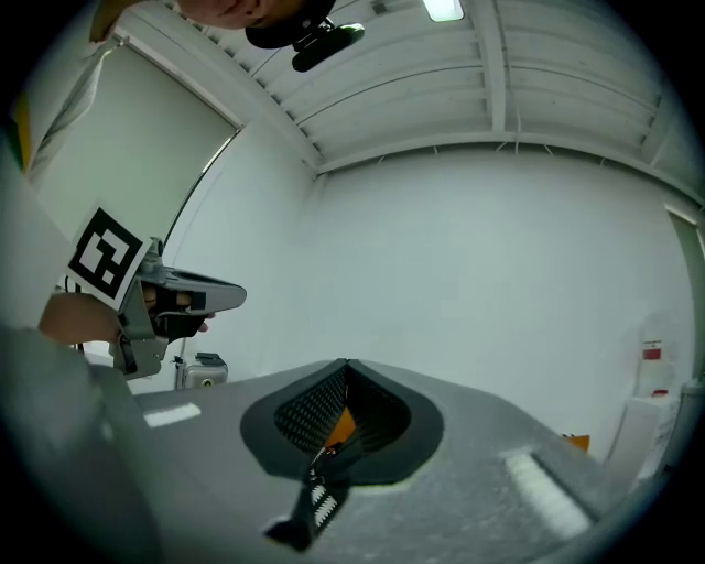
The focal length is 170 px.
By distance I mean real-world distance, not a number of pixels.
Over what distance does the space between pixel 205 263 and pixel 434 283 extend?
1.604 m

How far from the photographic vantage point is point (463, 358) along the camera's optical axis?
0.728 metres

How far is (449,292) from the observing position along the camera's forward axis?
87.3cm

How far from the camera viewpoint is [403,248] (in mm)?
1100

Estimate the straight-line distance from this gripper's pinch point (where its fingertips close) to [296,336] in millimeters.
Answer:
1349

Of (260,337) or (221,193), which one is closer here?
(221,193)

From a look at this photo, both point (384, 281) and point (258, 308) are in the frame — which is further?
point (258, 308)

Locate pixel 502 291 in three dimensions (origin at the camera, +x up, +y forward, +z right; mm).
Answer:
(-58, 725, 826)

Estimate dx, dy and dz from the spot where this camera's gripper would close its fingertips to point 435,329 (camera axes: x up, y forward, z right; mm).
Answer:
(-221, 742, 473)

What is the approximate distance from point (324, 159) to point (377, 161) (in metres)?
0.643

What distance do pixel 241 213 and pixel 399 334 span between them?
152.5 centimetres

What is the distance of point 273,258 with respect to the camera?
1472mm

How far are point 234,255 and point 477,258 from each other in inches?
68.59

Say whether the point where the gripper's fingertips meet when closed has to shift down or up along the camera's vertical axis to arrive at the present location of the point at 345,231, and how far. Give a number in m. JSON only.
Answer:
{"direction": "up", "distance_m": 0.477}

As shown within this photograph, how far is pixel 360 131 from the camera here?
1305 mm

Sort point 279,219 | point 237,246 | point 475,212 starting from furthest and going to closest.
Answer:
point 279,219 > point 237,246 > point 475,212

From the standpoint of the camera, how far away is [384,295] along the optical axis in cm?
106.1

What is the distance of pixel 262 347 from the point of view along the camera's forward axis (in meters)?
1.397

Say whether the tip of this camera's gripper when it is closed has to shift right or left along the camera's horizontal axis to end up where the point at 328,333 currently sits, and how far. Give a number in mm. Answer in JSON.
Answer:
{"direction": "left", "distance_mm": 161}

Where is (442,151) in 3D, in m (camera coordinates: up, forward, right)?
(1.175, 1.172, 0.820)

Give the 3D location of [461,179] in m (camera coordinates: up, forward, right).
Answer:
(0.784, 1.026, 0.839)

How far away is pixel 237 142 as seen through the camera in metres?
1.050

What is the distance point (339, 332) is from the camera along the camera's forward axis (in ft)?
3.714

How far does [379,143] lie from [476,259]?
1.370 meters

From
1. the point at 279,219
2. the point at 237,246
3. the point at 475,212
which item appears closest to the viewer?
the point at 475,212

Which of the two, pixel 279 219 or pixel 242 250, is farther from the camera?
pixel 279 219

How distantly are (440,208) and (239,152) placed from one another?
5.712 feet
